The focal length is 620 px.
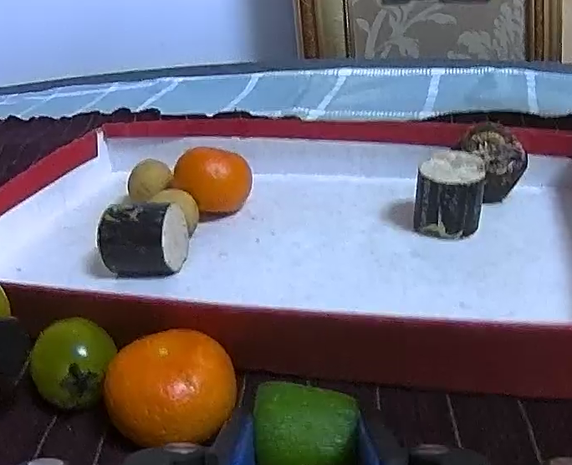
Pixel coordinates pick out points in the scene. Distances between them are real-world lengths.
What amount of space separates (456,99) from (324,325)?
1.237ft

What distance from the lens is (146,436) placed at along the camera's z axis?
18.5 centimetres

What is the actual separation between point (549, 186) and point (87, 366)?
0.876 feet

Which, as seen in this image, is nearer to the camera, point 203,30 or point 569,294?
point 569,294

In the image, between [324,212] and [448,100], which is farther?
[448,100]

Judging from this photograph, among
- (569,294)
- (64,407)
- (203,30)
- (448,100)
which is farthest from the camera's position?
(203,30)

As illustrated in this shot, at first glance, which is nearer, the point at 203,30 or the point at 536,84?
the point at 536,84

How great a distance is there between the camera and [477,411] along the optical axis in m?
0.194

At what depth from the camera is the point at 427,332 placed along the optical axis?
190 mm

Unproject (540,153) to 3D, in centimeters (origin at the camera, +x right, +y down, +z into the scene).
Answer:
(14.5, -4.7, 33.4)

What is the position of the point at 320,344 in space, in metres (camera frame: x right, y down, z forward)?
(0.011, 0.037, 0.204)

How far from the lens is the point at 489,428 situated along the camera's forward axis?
18.7 centimetres

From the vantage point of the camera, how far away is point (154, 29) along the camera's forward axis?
3.277 feet

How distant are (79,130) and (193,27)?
516 millimetres

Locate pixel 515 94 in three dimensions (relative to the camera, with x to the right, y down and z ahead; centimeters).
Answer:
(20.0, -12.3, 51.3)

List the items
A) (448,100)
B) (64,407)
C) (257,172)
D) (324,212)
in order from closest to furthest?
(64,407), (324,212), (257,172), (448,100)

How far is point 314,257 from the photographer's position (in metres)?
0.294

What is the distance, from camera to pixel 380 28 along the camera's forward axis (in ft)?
2.966

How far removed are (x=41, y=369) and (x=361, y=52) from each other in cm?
80.7

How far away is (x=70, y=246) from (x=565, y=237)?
0.262m

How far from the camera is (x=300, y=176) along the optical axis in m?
0.382

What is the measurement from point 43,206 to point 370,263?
0.678ft

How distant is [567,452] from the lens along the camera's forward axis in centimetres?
17.2
